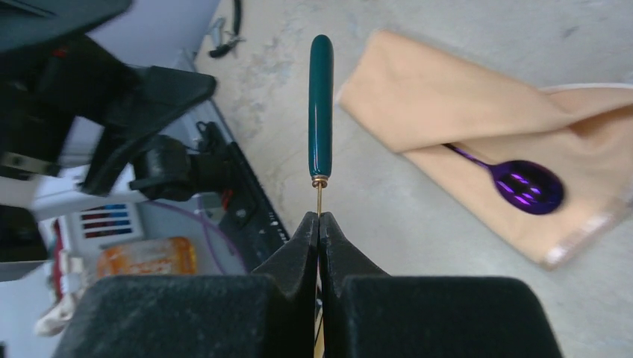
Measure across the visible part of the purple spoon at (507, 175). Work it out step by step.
Physical span ~ 10.1 cm
Edges: (443, 144), (560, 202)
Apparent span = sqrt((560 - 443)**2 + (202 - 144)**2) = 131 px
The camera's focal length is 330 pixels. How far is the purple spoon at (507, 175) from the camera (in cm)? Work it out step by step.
Distance = focal length * physical span / apparent span = 330 * 10.1 / 131 = 25.4 cm
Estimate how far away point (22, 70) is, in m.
0.147
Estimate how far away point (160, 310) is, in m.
0.032
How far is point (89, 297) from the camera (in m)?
0.033
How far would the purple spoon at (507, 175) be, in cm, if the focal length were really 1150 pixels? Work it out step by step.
Distance = focal length * physical span / apparent span = 1150 * 10.1 / 131 = 88.7 cm
